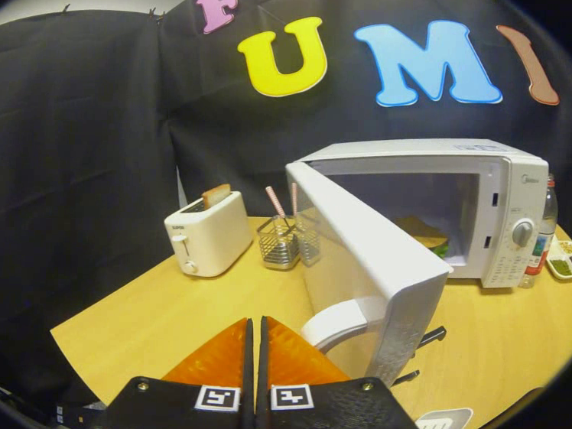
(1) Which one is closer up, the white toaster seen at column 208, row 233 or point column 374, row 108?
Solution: white toaster seen at column 208, row 233
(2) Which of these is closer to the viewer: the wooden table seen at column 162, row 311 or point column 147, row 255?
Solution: wooden table seen at column 162, row 311
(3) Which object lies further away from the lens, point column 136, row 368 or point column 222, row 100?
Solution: point column 222, row 100
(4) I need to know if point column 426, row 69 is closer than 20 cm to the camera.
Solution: no
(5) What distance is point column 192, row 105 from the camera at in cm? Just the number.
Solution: 81.9
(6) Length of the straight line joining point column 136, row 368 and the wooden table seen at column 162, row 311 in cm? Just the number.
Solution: 15.8
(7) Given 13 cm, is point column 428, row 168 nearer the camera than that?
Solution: no
